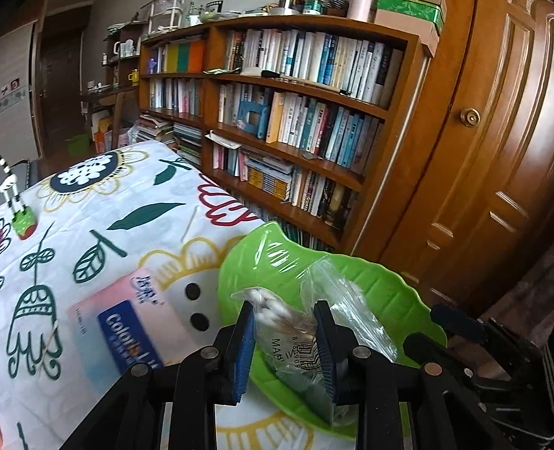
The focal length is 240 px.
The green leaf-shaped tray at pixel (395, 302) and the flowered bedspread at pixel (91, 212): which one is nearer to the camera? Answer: The green leaf-shaped tray
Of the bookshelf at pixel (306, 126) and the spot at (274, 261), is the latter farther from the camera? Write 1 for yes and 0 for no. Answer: 0
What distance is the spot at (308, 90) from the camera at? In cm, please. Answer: Roughly 69.0 cm
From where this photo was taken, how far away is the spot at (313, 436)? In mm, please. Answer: Roughly 131 mm
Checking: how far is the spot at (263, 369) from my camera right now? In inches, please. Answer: Roughly 5.5 in
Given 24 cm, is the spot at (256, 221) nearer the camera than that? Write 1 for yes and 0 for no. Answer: 0
